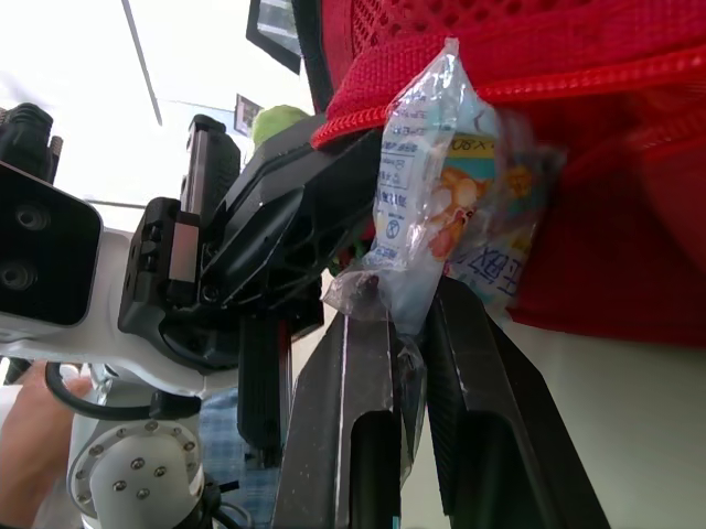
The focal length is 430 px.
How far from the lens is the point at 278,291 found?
0.119m

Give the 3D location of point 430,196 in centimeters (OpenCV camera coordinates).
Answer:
(1.2, -1.1, 7.0)

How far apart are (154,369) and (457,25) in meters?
0.128

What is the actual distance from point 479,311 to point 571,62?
0.045 m

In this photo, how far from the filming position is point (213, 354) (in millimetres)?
132

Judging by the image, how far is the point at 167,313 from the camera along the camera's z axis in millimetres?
122

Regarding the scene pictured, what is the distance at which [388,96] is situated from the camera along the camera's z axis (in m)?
0.084

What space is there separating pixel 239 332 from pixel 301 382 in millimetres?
68

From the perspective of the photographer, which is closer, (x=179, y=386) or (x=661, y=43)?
(x=661, y=43)

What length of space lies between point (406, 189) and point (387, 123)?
1.2 centimetres

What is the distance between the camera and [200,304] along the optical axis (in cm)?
12.1

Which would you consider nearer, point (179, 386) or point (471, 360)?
point (471, 360)

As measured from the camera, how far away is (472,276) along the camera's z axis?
99 mm

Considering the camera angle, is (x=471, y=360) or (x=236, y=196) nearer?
(x=471, y=360)

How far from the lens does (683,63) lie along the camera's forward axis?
0.064 metres

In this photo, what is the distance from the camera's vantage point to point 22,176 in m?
0.115

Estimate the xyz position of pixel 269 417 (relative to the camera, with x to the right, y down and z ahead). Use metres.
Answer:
(-0.024, 0.043, 0.121)
